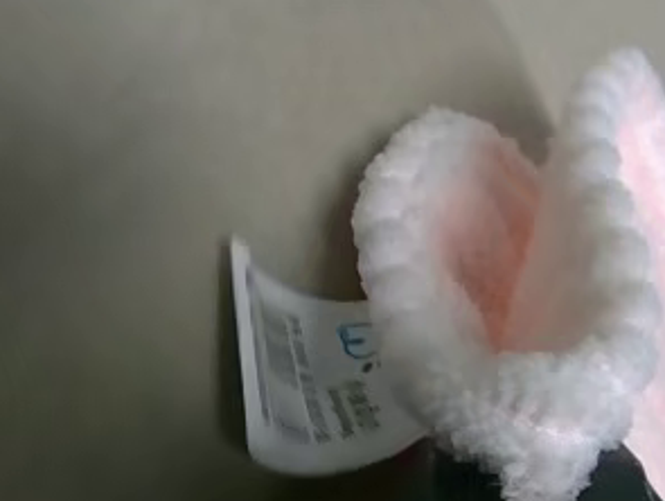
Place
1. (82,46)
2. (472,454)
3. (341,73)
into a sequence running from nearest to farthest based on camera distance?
(472,454), (82,46), (341,73)

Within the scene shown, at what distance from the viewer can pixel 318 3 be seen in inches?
5.20

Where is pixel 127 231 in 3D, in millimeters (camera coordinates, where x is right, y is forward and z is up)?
(-21, 97, 2)

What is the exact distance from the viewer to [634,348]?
7.6 cm

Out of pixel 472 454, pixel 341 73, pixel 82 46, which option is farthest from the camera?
pixel 341 73

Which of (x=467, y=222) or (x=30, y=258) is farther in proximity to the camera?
(x=467, y=222)

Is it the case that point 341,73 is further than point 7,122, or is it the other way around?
point 341,73

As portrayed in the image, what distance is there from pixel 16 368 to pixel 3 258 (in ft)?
0.034

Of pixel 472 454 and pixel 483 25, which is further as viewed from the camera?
pixel 483 25

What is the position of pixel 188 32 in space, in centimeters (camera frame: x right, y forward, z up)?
(-1.7, 11.1, 2.6)

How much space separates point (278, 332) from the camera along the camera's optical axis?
0.108 metres

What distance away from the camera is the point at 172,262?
10.1 cm

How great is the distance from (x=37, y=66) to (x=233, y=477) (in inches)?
1.84

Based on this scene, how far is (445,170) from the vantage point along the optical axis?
4.92 inches

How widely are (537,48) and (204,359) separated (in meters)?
0.118

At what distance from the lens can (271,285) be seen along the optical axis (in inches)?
4.32

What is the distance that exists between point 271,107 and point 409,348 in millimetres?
45

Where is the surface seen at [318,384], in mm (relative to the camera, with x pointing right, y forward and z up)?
(-2, 108, -16)

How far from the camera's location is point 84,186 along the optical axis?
0.095m

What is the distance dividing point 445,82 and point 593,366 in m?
0.089

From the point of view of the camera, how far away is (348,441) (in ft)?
0.346

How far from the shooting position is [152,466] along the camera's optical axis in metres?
0.091
